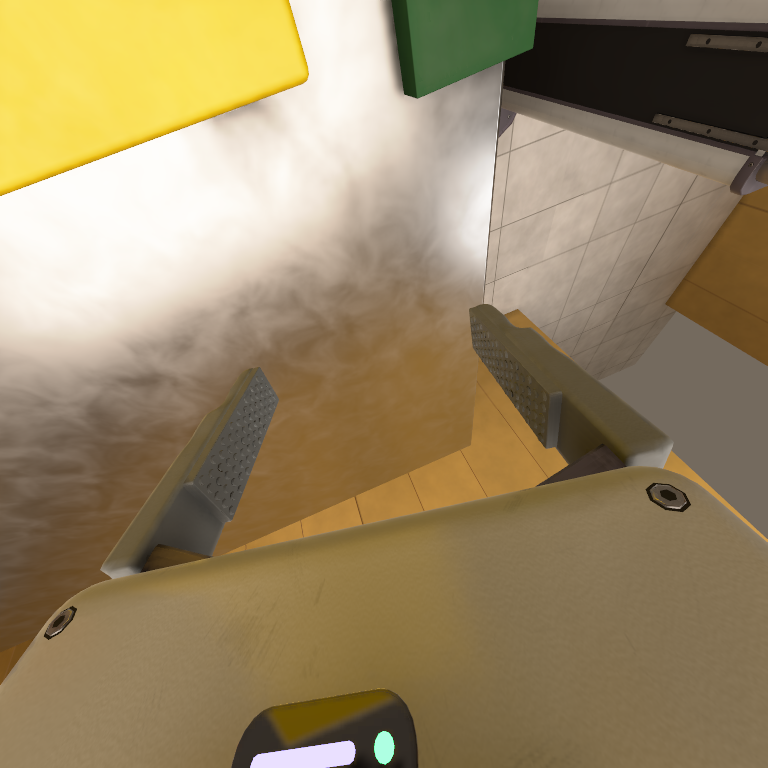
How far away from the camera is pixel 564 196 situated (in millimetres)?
1379

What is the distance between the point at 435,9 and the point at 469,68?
1.69 inches

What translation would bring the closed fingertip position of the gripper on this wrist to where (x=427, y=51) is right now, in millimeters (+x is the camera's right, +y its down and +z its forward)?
(40, -225, 62)

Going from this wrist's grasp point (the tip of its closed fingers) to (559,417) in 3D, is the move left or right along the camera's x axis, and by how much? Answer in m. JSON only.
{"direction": "right", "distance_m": 0.058}

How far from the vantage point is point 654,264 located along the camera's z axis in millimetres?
2024

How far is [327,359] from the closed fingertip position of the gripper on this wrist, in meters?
0.298

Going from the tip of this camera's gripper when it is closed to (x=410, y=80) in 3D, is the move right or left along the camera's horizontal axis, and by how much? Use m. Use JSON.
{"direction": "right", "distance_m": 0.029}

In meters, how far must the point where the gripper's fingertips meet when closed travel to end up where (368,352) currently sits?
0.308

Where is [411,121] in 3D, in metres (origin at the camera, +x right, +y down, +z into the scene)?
(0.024, -0.233, 0.257)

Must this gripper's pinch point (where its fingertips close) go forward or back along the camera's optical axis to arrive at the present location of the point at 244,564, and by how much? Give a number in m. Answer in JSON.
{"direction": "back", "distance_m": 0.098}

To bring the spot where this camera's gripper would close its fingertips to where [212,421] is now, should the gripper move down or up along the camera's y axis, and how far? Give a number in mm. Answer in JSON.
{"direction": "down", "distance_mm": 28}

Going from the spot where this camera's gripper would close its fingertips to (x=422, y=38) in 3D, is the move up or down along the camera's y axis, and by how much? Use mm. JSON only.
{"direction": "up", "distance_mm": 228}

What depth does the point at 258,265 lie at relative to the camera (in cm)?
30.2

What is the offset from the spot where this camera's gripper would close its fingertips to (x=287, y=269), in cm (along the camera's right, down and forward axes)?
(-9.7, -11.1, 17.0)

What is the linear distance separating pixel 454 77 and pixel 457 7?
3.3cm

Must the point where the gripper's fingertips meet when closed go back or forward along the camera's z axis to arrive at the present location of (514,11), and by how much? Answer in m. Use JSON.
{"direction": "forward", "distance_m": 0.062}

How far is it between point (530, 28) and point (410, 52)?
96 mm

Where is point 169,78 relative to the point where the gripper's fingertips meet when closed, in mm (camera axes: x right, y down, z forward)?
(-130, -184, 41)

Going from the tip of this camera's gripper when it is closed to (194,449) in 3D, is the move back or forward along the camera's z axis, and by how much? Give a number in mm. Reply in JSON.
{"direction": "back", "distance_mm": 47}

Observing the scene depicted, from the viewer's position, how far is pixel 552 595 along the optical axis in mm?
34
